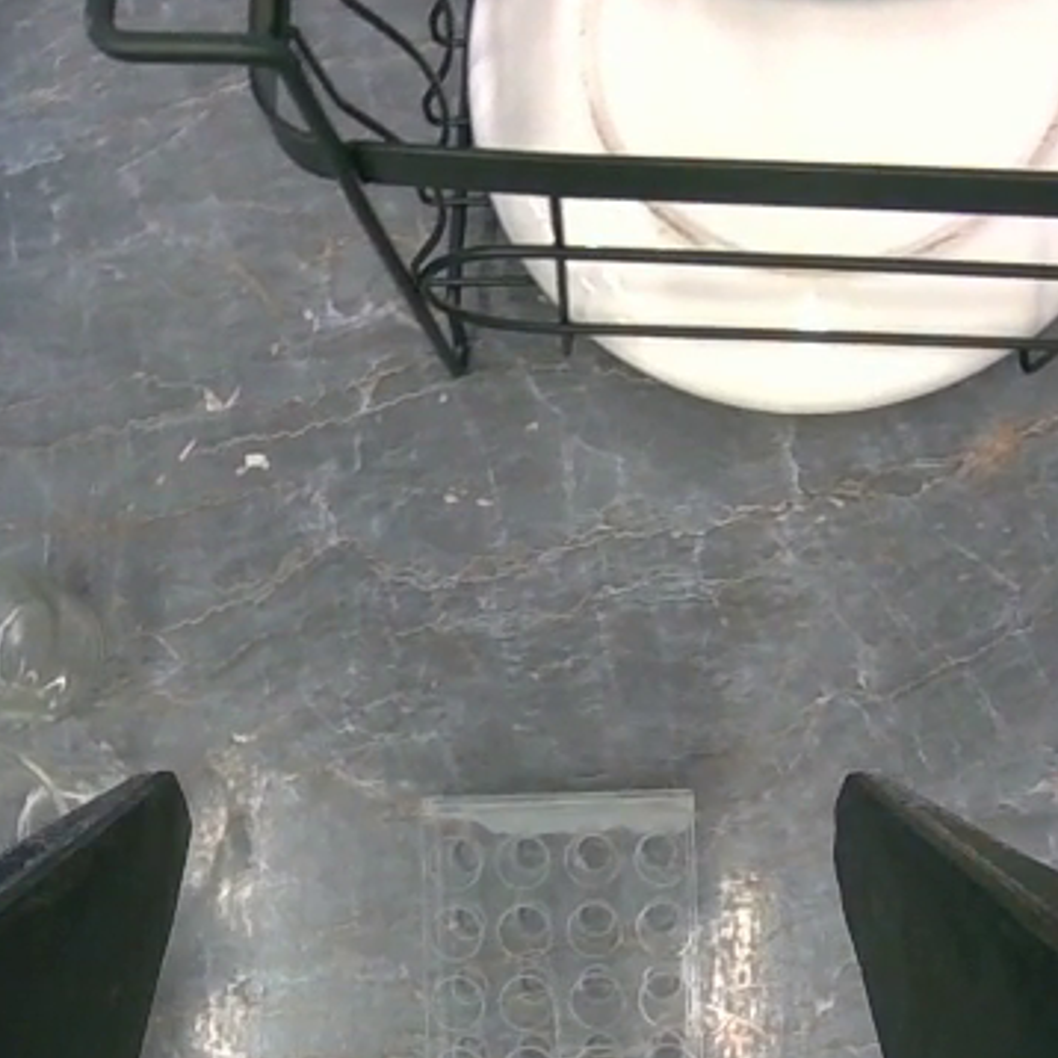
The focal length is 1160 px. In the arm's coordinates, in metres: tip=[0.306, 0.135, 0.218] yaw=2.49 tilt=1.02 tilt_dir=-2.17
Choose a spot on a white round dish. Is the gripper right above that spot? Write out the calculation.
White round dish: pixel (1041, 57)
Where the gripper would land: (570, 810)
Gap right in the image ≈ 0.131 m
Gap up in the image ≈ 0.196 m
Image right, in the arm's axes = (cos(yaw), sin(yaw)) = (cos(2.49), sin(2.49)) = (-0.795, 0.606)
Image up, in the arm's axes = (-sin(yaw), cos(yaw)) = (-0.606, -0.795)
Move = gap right × image right + gap up × image up = 0.131 × (-0.795, 0.606) + 0.196 × (-0.606, -0.795) = (-0.223, -0.076) m
Target = tip + move = (0.306, 0.135) + (-0.223, -0.076) = (0.083, 0.059) m
Distance to move = √((-0.223)² + (-0.076)²) = 0.236 m
Lined up (within 0.02 m)? 0.236 ≥ 0.02, so no
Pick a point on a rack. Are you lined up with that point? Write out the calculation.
Rack: pixel (397, 13)
Where the gripper would land: (570, 810)
Gap right in the image ≈ -0.054 m
Gap up in the image ≈ 0.266 m
Image right, in the arm's axes = (cos(yaw), sin(yaw)) = (cos(2.49), sin(2.49)) = (-0.795, 0.606)
Image up, in the arm's axes = (-sin(yaw), cos(yaw)) = (-0.606, -0.795)
Move = gap right × image right + gap up × image up = -0.054 × (-0.795, 0.606) + 0.266 × (-0.606, -0.795) = (-0.118, -0.244) m
Target = tip + move = (0.306, 0.135) + (-0.118, -0.244) = (0.188, -0.109) m
Distance to move = √((-0.118)² + (-0.244)²) = 0.271 m
Lined up (within 0.02 m)? 0.271 ≥ 0.02, so no
